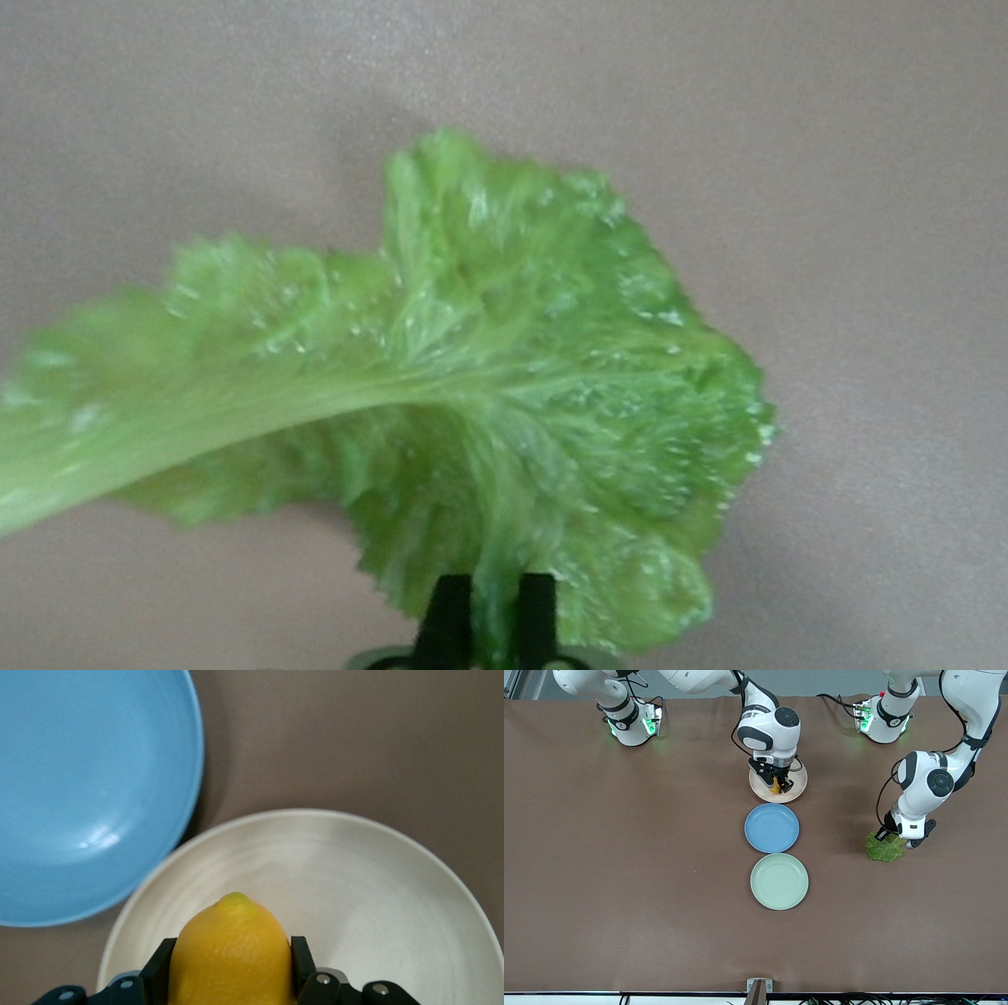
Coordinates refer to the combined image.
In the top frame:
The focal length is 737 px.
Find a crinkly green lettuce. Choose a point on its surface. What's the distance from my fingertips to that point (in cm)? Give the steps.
Where the fingertips would meet: at (494, 646), depth ≈ 16.4 cm
Crinkly green lettuce: at (497, 401), depth ≈ 14.9 cm
Forward = object depth - fingertip depth = 14.9 - 16.4 = -1.5 cm
Right of the fingertips ≈ 0.2 cm
Down from the fingertips ≈ -5.6 cm
Straight-line distance = √(forward² + right² + down²) = √((-1.5)² + 0.2² + (-5.6)²) = 5.8 cm
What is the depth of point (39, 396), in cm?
13.9
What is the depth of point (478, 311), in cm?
14.9
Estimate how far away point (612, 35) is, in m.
0.174
